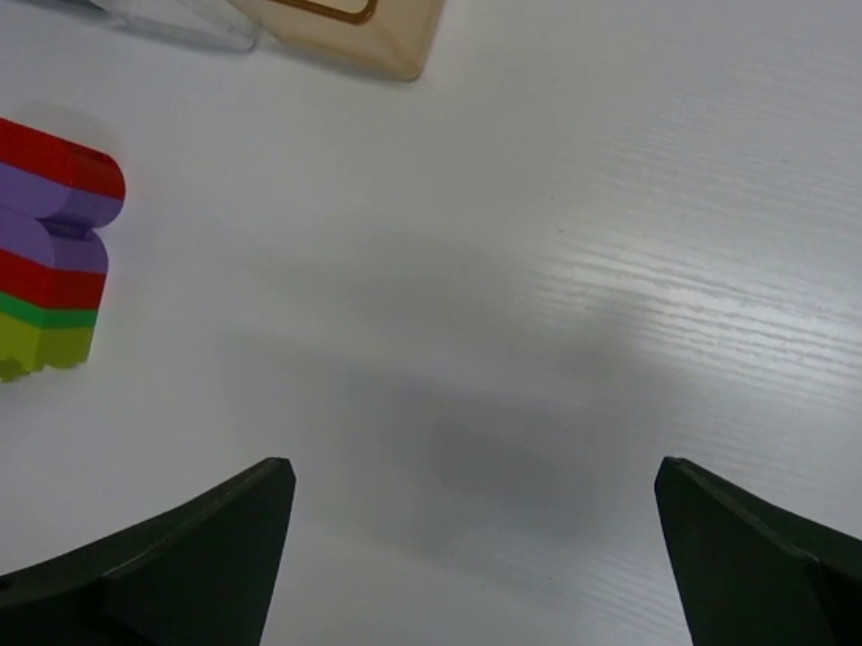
Ignoring left-right and up-down, how far ahead of the fingers along the approach axis is the pale orange bin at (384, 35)? Round it. Tell me briefly.

16 cm from the fingertips.

Approach-axis distance from fingertips to the purple brick at (7, 186), please. Round it. Tell me briefly.

17 cm more.

The purple brick at (7, 186), left of the hand or right of it? Tell me briefly.

It's left for the purple brick at (7, 186).

Need the left-right offset of the pale orange bin wrt the fingertips. Round it. Tell me briefly.

Roughly 3 cm to the left.

